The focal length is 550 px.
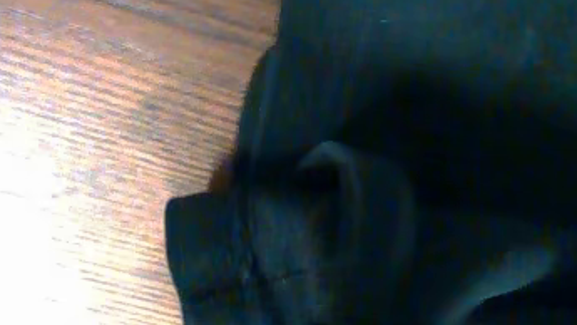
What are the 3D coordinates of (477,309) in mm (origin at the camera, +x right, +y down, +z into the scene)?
(54, 42, 148)

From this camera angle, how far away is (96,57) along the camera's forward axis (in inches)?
5.41

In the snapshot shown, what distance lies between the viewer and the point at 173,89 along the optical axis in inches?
5.45

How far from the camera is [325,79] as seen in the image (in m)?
0.13

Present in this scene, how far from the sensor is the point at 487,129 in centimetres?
13.6

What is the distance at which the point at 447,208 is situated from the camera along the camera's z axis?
141 mm

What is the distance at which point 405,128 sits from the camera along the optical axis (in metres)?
0.14

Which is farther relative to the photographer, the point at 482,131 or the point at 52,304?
the point at 52,304

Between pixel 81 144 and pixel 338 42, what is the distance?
2.71 inches

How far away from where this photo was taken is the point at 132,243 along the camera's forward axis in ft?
0.50

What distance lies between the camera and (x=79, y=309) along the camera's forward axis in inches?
6.23

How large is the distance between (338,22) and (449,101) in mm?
34

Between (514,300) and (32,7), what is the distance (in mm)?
144

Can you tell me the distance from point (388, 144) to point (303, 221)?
2.9 centimetres

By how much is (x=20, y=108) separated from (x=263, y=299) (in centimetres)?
7.5

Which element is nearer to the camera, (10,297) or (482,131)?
(482,131)

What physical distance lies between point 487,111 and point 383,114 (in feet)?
0.09

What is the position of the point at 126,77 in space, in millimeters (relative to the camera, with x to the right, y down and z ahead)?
(-38, -20, 138)

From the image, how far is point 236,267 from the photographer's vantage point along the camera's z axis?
14.4cm

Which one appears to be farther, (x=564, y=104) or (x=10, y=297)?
(x=10, y=297)

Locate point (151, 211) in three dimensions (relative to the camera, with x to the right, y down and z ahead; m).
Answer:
(-0.035, 0.013, 0.148)
